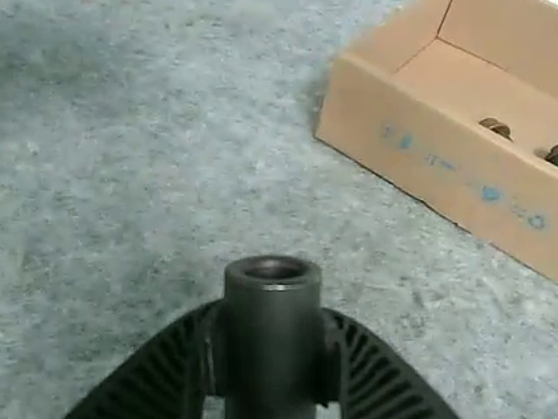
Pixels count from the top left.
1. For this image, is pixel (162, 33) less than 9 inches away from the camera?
No.
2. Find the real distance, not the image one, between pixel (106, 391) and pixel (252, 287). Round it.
Approximately 1 inch.
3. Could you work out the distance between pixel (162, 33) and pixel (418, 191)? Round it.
Roughly 7 inches.
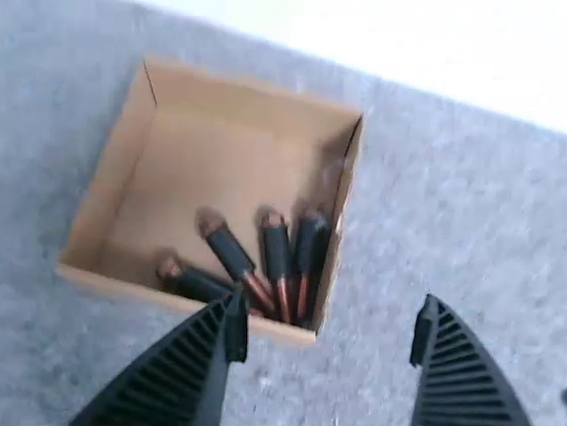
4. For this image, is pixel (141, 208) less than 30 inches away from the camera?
Yes.
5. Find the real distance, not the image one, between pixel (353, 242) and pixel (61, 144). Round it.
Approximately 9 inches.
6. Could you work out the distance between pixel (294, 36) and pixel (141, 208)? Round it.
Roughly 7 inches.
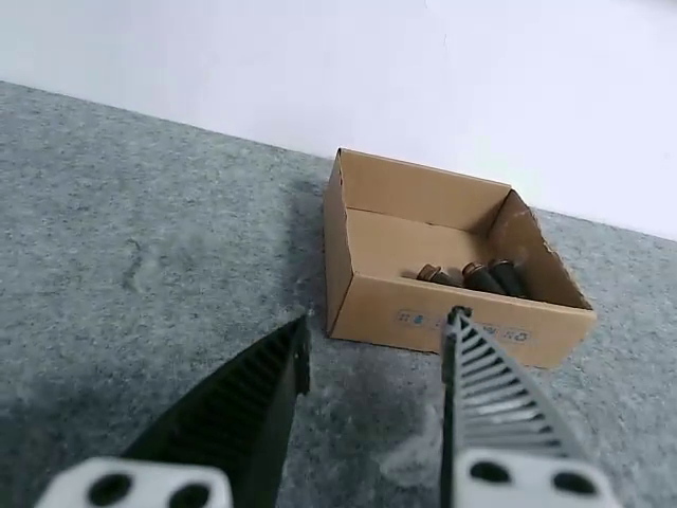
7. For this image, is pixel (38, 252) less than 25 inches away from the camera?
Yes.
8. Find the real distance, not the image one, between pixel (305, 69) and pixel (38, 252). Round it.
Approximately 10 inches.
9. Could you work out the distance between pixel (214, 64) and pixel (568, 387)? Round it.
Roughly 14 inches.
